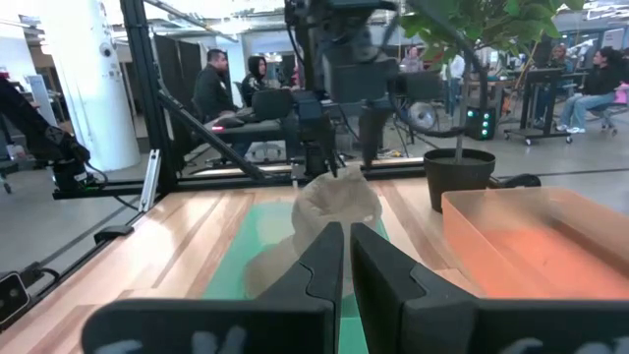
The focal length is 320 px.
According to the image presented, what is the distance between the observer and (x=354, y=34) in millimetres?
289

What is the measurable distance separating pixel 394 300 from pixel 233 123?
1322 mm

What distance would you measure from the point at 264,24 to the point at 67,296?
4246 millimetres

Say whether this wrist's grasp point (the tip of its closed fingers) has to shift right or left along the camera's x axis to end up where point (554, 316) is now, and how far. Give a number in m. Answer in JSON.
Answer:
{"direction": "right", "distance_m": 0.016}

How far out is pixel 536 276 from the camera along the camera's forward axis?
386 mm

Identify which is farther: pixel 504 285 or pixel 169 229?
pixel 169 229

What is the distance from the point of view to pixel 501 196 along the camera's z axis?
48.0 cm

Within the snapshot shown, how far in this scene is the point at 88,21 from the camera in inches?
120.28

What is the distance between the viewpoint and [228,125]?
130.5 centimetres

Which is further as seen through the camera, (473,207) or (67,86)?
(67,86)

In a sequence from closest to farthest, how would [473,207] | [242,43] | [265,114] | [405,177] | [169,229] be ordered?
1. [265,114]
2. [473,207]
3. [169,229]
4. [405,177]
5. [242,43]

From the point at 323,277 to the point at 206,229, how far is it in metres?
0.54

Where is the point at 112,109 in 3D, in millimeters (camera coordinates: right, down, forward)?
(-2126, -725, 3322)

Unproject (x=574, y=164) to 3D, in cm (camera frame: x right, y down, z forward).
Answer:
(265.4, -14.5, 323.8)

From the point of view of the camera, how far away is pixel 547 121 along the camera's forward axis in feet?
13.31

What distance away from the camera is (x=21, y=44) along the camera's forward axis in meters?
3.59

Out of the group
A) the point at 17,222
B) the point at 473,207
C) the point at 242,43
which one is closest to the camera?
the point at 473,207

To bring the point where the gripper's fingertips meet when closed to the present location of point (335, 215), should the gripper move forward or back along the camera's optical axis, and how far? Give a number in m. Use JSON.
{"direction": "forward", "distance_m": 0.213}

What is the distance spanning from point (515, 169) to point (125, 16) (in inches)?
139.66

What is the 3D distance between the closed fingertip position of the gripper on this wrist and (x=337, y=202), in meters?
0.23

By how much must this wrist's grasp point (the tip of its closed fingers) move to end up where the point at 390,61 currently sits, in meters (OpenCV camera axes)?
(0.053, -0.117, 0.158)

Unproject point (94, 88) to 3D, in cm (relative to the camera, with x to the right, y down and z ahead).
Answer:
(-223.4, -92.0, 320.6)

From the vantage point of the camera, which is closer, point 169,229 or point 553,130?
point 169,229

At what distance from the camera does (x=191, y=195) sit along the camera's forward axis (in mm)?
747

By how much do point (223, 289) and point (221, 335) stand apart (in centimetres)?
39.5

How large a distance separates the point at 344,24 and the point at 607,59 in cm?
510.8

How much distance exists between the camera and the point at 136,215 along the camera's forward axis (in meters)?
0.64
